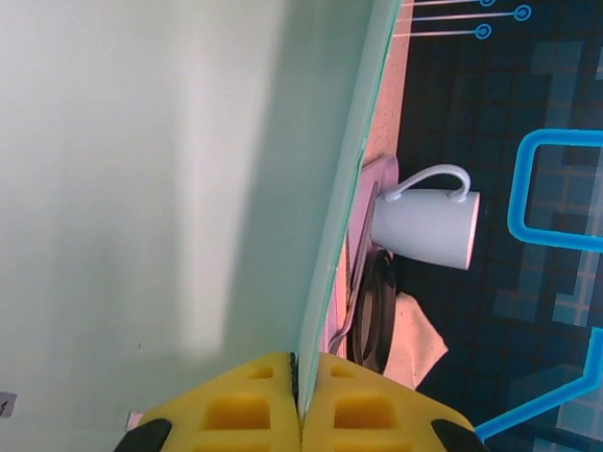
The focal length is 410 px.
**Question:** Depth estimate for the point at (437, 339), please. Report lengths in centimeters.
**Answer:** around 52.4 cm

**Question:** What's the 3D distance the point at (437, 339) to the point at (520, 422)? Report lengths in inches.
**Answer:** around 5.5 in

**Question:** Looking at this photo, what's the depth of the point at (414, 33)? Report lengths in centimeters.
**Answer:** around 51.3 cm

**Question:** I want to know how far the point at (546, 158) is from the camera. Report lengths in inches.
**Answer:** around 18.5 in

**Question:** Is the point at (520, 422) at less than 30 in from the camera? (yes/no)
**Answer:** yes

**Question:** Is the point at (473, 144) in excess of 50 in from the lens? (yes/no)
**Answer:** no

